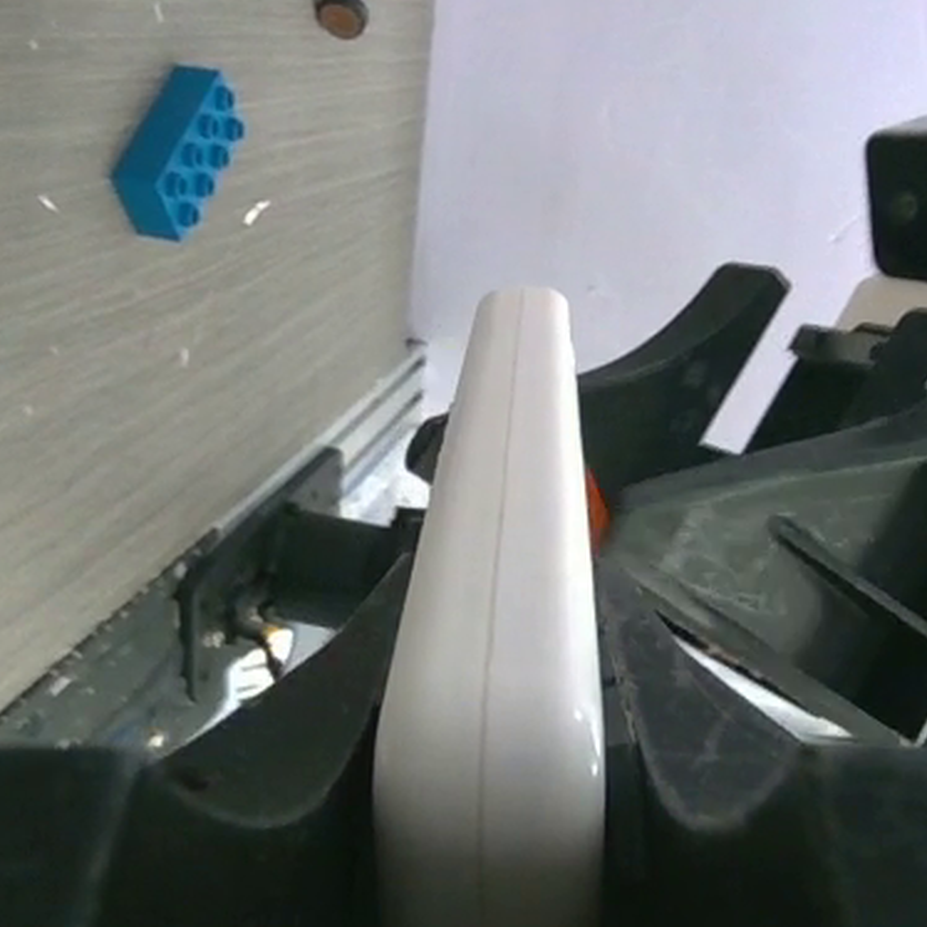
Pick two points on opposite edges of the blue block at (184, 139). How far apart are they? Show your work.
True size ≈ 7.1 cm
Edges: (137, 231), (219, 73)
Size in pixels = √((219 - 137)² + (231 - 73)²) = 178 px
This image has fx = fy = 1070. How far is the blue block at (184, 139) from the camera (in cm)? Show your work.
Distance from the camera = focal length · true size / size in pixels = 1070 · 7.1 / 178 = 42.7 cm
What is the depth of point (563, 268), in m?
0.818
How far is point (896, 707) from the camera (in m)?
0.210
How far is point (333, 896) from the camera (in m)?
0.074
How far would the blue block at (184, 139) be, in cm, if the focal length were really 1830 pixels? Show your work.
Distance from the camera = focal length · true size / size in pixels = 1830 · 7.1 / 178 = 73.0 cm
